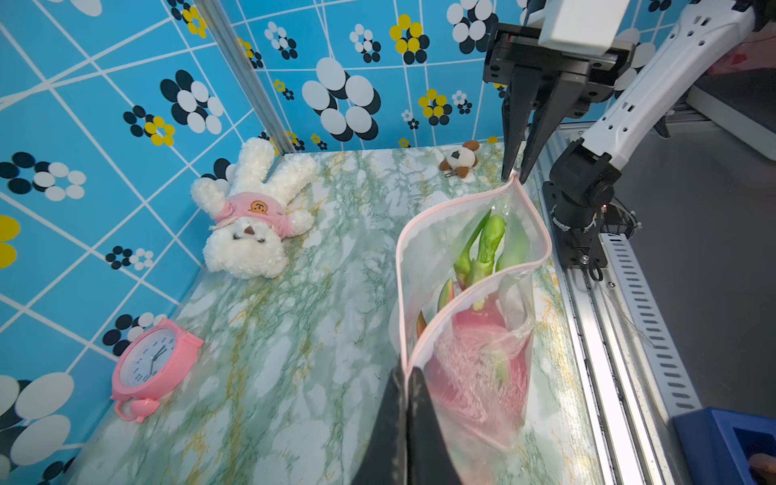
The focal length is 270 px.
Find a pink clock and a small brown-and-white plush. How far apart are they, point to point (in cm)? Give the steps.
Pink clock: pixel (154, 364), depth ≈ 44.4 cm
Small brown-and-white plush: pixel (459, 160), depth ≈ 64.7 cm
Difference in the image plane ≈ 65.2 cm
Depth difference = 64.7 − 44.4 = 20.3 cm
Total distance = √(difference in the image plane² + depth difference²) = √(65.2² + 20.3²) = 68.3 cm
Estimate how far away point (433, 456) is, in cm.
6.1
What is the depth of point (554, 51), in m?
0.20
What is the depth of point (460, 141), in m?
0.80
